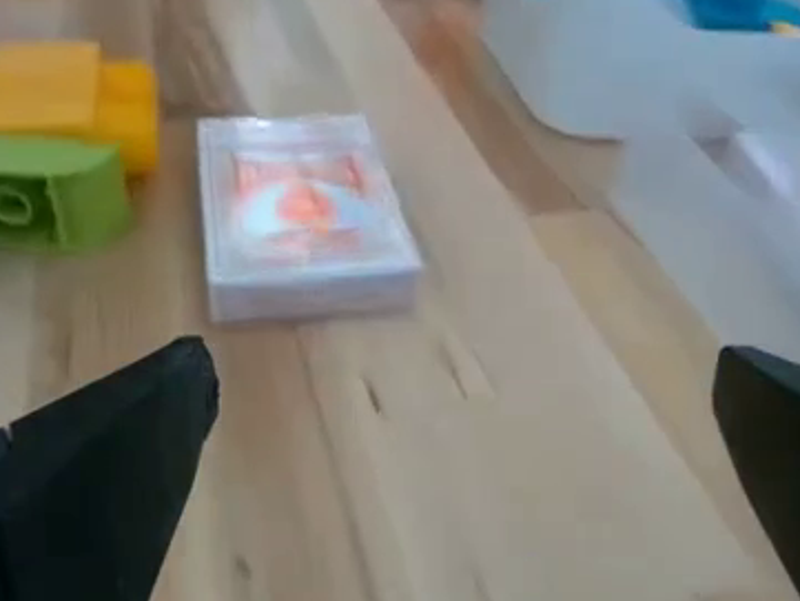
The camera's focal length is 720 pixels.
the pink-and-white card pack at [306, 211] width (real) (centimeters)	6.5
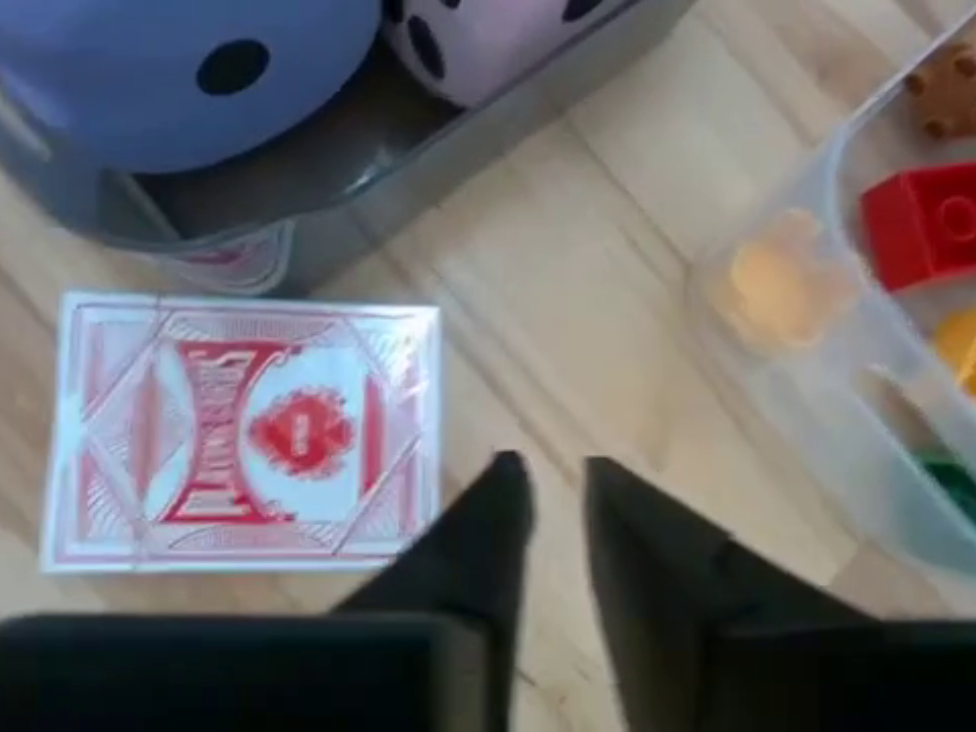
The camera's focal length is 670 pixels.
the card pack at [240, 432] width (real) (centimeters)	6.5
